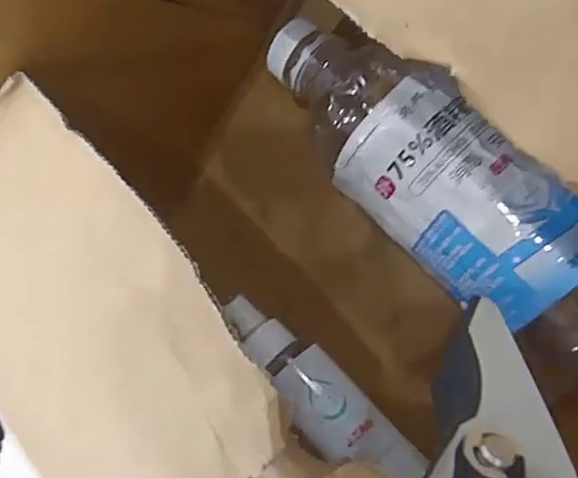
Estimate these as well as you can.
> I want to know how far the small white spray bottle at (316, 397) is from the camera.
0.245 m.
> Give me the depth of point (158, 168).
0.288 m.
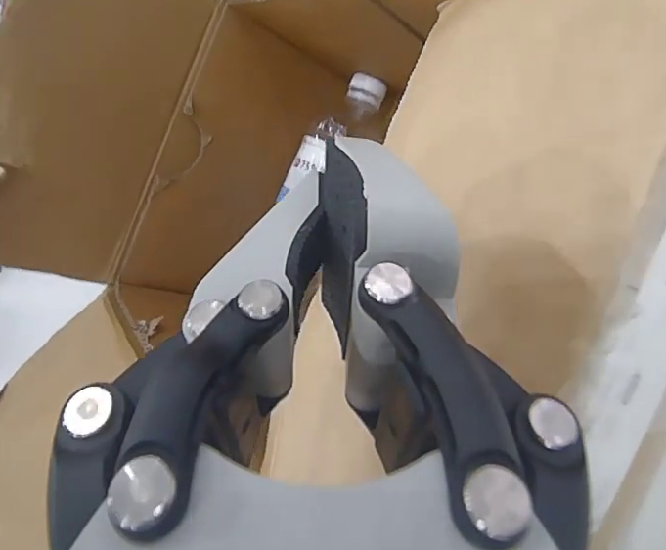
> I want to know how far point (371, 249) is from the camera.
0.092 m.
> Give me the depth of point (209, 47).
0.308 m.
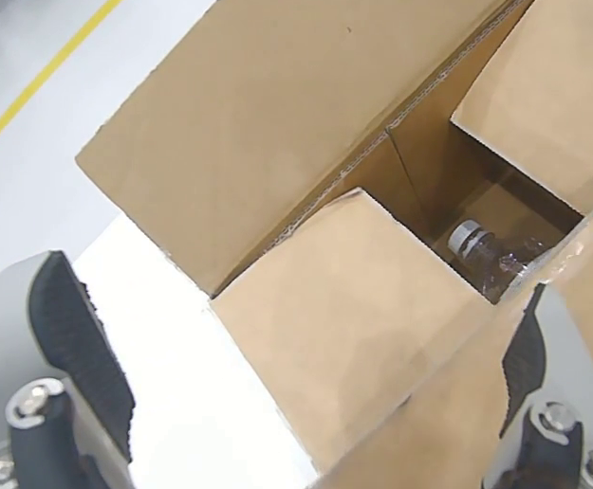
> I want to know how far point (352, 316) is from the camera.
0.247 m.
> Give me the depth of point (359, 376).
0.231 m.
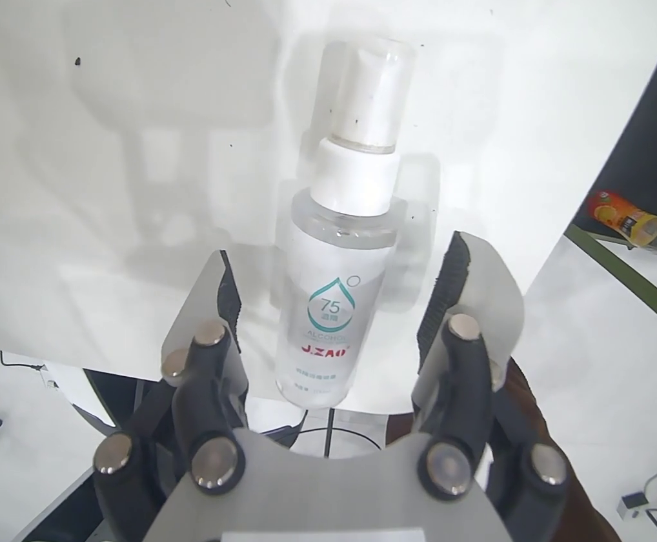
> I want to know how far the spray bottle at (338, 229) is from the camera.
0.097 m.
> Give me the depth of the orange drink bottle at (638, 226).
0.521 m.
